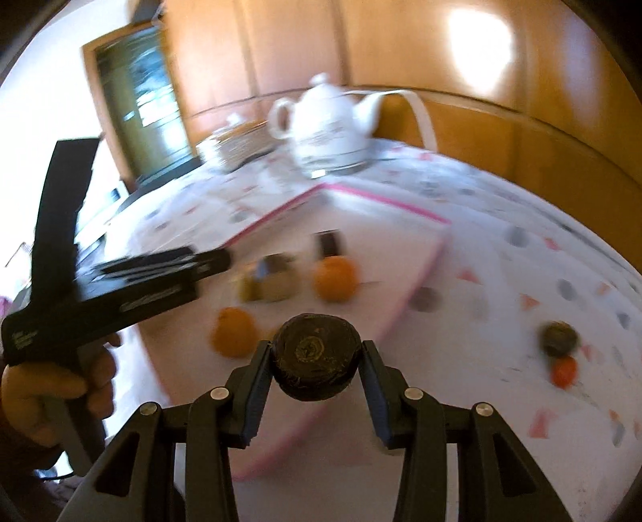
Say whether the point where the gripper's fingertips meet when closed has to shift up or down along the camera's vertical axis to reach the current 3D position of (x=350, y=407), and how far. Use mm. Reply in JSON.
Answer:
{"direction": "down", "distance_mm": 51}

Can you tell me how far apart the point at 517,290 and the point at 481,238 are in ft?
0.270

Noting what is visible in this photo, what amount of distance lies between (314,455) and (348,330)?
9.4 centimetres

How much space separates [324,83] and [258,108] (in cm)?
44.8

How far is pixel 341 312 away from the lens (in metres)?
0.207

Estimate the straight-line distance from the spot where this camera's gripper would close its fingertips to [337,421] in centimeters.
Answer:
6.3

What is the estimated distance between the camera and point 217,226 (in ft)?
1.153

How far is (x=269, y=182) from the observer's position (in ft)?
1.403

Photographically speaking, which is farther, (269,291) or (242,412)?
(269,291)

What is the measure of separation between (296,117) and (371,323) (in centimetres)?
38.8

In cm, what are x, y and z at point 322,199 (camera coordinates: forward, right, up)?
(33.8, 1.0, 11.3)

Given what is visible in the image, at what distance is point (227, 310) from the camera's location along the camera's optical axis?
0.586ft

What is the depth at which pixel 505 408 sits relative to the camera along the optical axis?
127mm

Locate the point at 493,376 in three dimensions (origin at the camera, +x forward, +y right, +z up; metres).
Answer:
(0.148, 0.142, -0.077)

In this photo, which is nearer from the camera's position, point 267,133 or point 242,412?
point 242,412

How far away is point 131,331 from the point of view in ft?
0.745

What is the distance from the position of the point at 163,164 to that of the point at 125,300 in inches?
165.04

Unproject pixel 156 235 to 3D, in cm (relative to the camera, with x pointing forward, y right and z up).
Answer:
(37.6, -28.8, 8.0)

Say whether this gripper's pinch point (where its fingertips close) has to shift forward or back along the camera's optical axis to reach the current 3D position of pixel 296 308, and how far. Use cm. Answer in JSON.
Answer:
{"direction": "forward", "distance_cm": 8.7}

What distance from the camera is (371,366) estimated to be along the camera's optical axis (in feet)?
0.305

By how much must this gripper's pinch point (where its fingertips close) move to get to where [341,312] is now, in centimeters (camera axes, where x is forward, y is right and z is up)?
(7.7, 2.1, 0.8)

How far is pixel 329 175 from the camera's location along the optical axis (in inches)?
16.78

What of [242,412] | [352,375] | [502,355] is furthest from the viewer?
[502,355]

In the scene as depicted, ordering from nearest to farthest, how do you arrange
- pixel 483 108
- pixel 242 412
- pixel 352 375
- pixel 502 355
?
pixel 242 412, pixel 352 375, pixel 502 355, pixel 483 108

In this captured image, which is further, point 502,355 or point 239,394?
point 502,355

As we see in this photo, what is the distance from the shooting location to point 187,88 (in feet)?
2.871

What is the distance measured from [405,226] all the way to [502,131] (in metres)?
0.291
